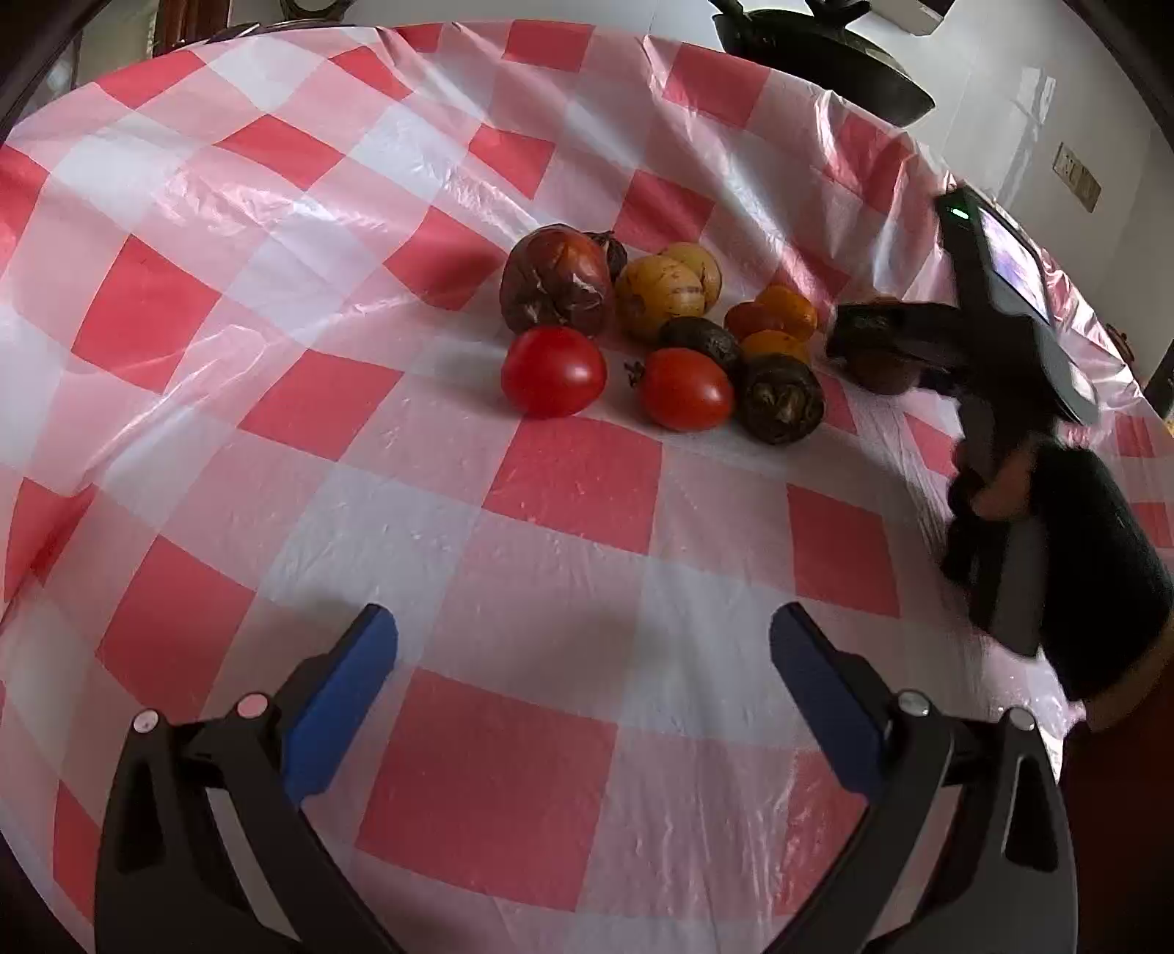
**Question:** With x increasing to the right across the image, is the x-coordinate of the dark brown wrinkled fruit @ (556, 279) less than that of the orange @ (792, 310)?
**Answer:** yes

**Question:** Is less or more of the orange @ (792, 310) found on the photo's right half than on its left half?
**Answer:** more

